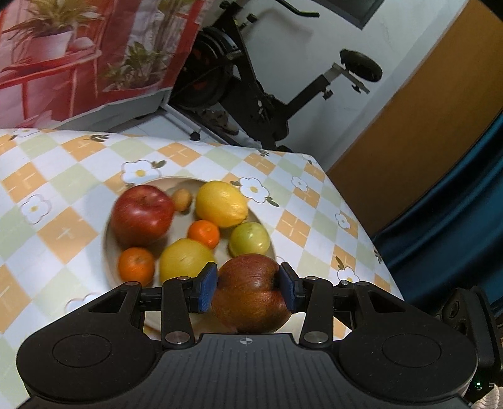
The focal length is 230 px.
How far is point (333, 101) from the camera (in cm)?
113.3
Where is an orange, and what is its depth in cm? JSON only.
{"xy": [137, 263], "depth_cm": 18.8}
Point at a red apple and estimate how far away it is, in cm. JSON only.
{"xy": [142, 212], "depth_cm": 19.4}
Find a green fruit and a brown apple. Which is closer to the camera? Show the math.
Green fruit: at (250, 236), depth: about 26.0 cm
Brown apple: at (247, 303), depth: about 14.1 cm
Comparison: 14.1 < 26.0
Closer: brown apple
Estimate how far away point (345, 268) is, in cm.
36.1
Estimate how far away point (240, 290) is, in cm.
14.5
